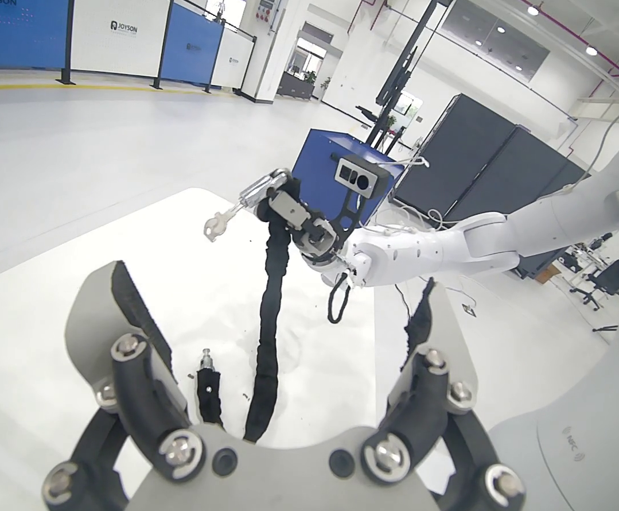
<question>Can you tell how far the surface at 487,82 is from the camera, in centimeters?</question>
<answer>Roughly 550.8 centimeters.</answer>
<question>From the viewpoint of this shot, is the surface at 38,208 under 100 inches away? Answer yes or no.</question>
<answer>yes</answer>
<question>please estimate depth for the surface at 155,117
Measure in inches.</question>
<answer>Maybe 111.6 inches.</answer>
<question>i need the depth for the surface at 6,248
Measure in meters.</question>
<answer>About 0.971 meters.</answer>
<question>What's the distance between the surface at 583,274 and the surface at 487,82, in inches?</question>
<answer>I get 157.7 inches.</answer>
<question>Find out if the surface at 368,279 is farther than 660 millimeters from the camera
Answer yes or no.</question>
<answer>no</answer>
